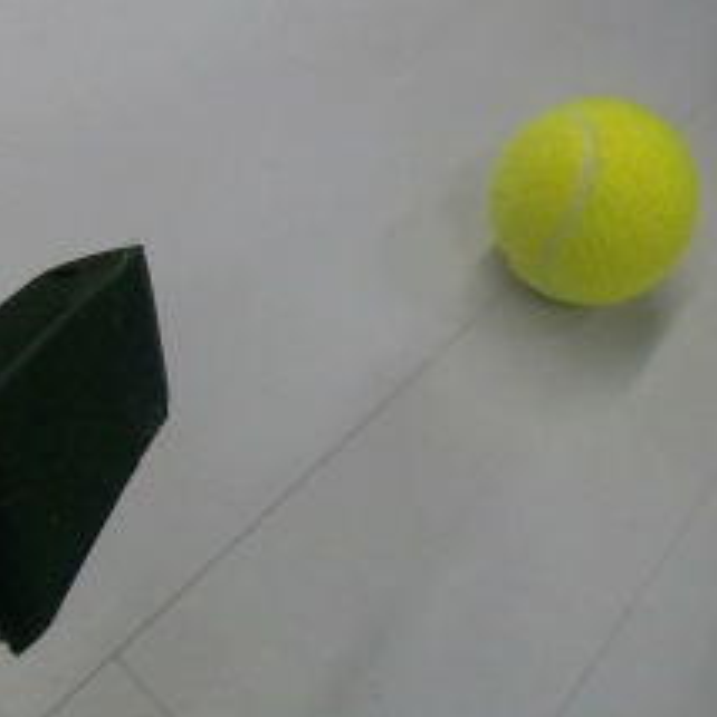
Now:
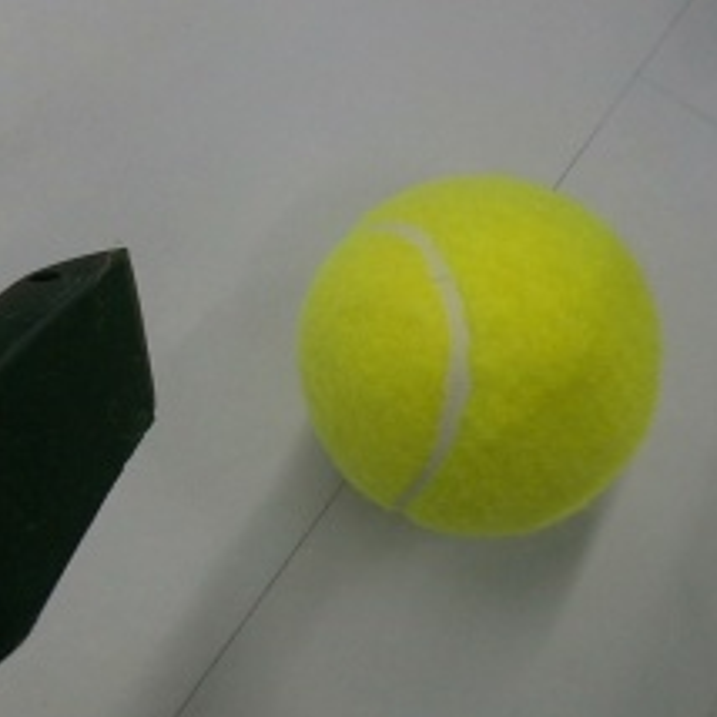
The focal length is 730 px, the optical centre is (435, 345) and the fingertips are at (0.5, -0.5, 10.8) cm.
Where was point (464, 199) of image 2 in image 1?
[595, 105]
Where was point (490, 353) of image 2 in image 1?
[609, 168]
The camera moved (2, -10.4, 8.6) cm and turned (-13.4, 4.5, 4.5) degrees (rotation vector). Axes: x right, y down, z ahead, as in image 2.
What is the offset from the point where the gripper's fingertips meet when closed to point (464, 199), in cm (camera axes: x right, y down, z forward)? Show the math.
Same point in image 1: (595, 105)
Lens distortion: small
Without the rotation = (595, 105) rotated by (13.4, -4.5, -4.5) degrees = (522, -110)
Shift in y = -110 − 199 = -309 px
Pixels from centre = -110 − 345 = -455 px
Depth = (focal length × move down − pixels from centre × move ahead) ÷ shift = (730 × (-10.4) − (-455) × 8.6) ÷ (-309) = (-7592 − (-3913)) ÷ (-309) = -3679 ÷ (-309) = 11.9 cm
Right of the camera = (x − centre x) × depth ÷ focal length = (464 − 435) × 11.9 ÷ 730 = 0.5 cm
Down from the camera = (y − centre y) × depth ÷ focal length = (199 − 345) × 11.9 ÷ 730 = -2.4 cm
Offset = (right, down, depth) − fingertips = (0.5, -2.4, 11.9) − (0.5, -0.5, 10.8) = (0.0, -1.9, 1.1) cm
Would the fingertips close on that exact spot? no
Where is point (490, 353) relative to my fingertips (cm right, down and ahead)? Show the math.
Same point in image 1: (609, 168)
Lens distortion: small
Without the rotation = (609, 168) rotated by (13.4, -4.5, -4.5) degrees = (540, -35)
Shift in y = -35 − 353 = -388 px
Pixels from centre = -35 − 345 = -380 px
Depth = (focal length × move down − pixels from centre × move ahead) ÷ shift = (730 × (-10.4) − (-380) × 8.6) ÷ (-388) = (-7592 − (-3268)) ÷ (-388) = -4324 ÷ (-388) = 11.1 cm
Right of the camera = (x − centre x) × depth ÷ focal length = (490 − 435) × 11.1 ÷ 730 = 0.8 cm
Down from the camera = (y − centre y) × depth ÷ focal length = (353 − 345) × 11.1 ÷ 730 = 0.1 cm
Offset = (right, down, depth) − fingertips = (0.8, 0.1, 11.1) − (0.5, -0.5, 10.8) = (0.3, 0.6, 0.3) cm
Would the fingertips close on that exact spot? yes
